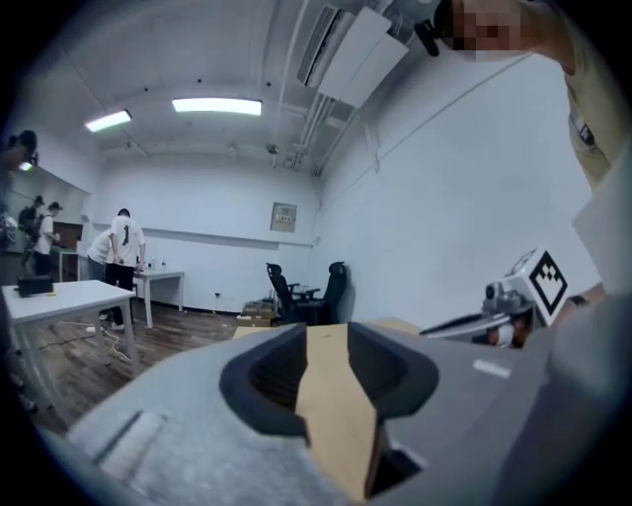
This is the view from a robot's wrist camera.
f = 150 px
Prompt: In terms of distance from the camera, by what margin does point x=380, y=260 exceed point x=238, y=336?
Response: Roughly 0.62 m

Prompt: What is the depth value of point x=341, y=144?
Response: Roughly 2.04 m

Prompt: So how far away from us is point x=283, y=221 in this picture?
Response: Roughly 2.70 m

